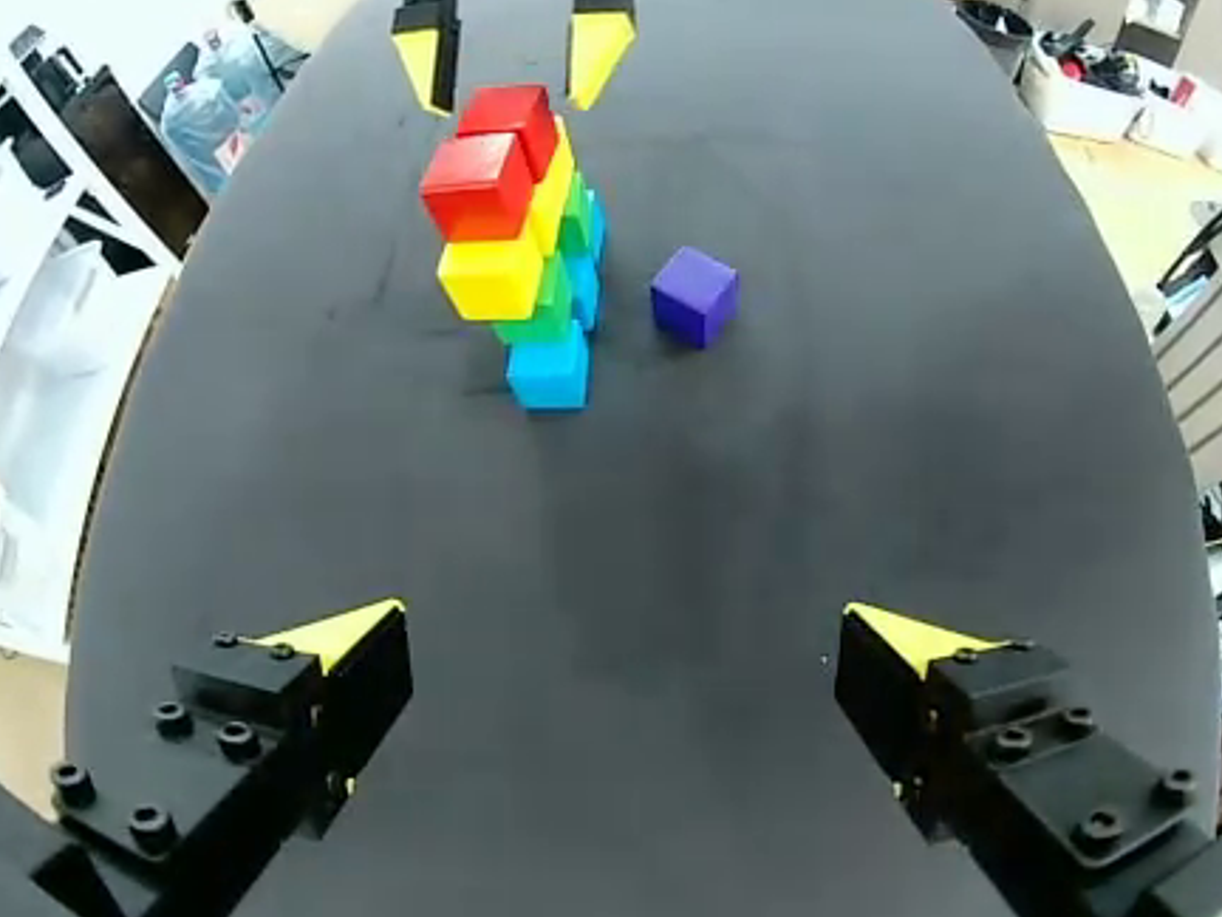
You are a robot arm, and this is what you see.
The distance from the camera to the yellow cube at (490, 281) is twenty-one centimetres.
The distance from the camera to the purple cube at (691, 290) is twenty-seven centimetres.
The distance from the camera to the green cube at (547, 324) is twenty-five centimetres.
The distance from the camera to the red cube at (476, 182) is nineteen centimetres.
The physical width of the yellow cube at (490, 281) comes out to four centimetres.
